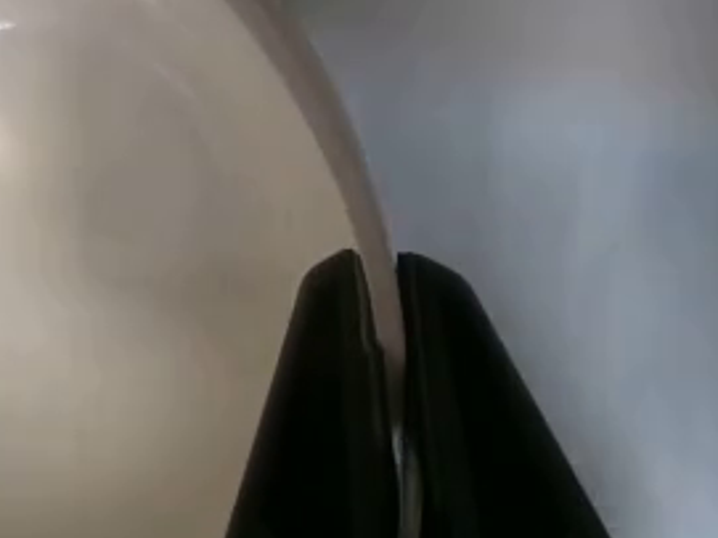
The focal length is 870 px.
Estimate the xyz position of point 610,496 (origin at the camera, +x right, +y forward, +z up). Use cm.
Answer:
(17.5, 61.4, -16.0)

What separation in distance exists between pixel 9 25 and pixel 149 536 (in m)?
0.094

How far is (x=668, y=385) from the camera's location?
1.976 ft

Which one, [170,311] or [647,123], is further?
[647,123]

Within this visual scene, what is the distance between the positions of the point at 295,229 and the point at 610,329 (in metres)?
0.498

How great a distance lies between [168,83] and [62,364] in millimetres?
60

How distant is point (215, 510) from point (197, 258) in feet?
0.149

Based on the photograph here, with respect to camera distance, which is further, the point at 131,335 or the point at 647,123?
the point at 647,123

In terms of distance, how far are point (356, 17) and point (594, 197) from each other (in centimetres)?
21.3

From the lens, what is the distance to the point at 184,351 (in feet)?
0.535

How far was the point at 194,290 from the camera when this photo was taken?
16.1 cm

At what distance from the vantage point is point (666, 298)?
1.970 feet

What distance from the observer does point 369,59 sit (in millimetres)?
507

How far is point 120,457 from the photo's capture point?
16.4cm

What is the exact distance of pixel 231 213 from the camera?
15.3cm

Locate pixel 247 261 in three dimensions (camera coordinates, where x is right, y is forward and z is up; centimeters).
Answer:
(-2.0, 15.4, 0.1)

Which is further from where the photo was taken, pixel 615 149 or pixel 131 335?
pixel 615 149

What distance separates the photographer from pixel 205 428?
0.525 feet

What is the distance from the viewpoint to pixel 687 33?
476mm

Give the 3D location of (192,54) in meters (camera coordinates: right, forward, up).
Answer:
(-0.028, 0.146, 0.036)
